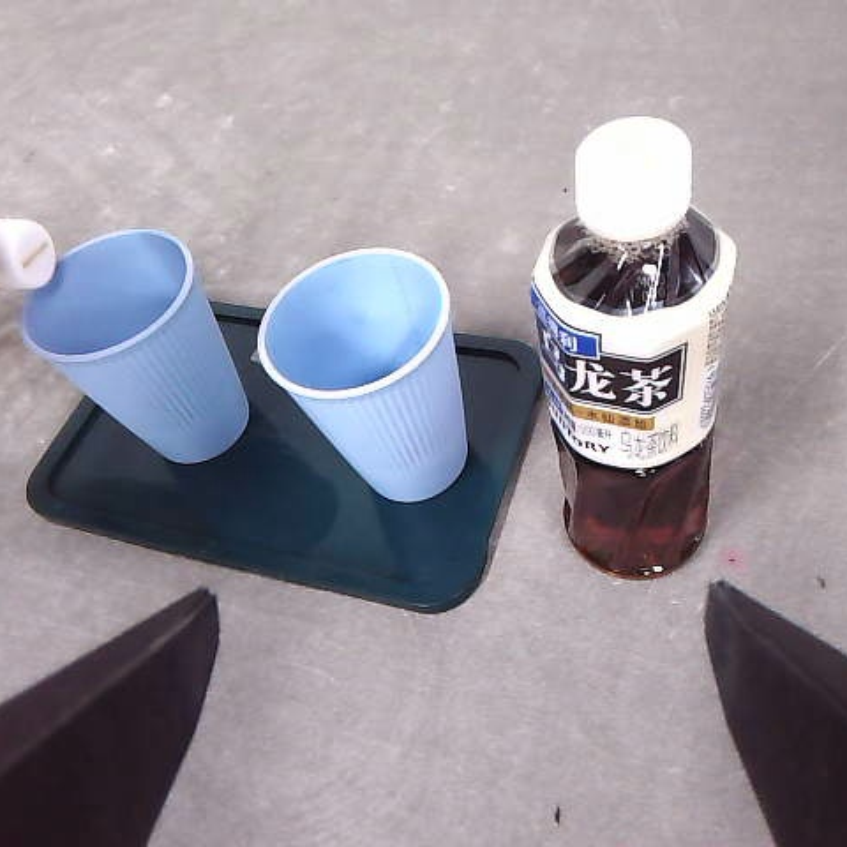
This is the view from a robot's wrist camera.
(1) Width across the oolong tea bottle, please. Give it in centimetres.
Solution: Edge to edge, the oolong tea bottle spans 6 centimetres.
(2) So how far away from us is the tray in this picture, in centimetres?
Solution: The distance between the lens and the tray is 41 centimetres.
